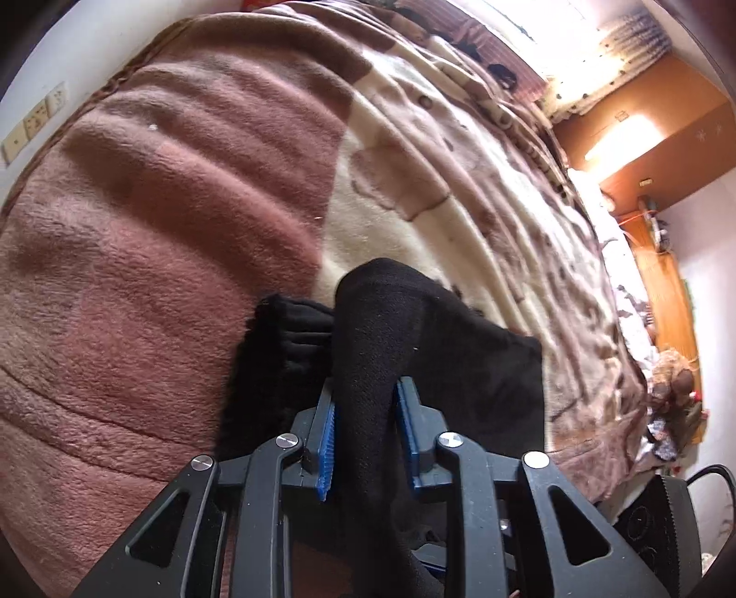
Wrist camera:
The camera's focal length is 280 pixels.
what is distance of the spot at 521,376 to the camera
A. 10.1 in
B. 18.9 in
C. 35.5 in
A
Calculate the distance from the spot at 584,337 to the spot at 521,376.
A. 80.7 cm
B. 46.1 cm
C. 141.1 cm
B
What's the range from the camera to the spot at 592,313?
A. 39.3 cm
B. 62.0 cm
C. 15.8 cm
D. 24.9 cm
B
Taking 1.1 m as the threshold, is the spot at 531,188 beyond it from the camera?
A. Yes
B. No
B
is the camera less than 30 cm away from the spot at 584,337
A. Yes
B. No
B
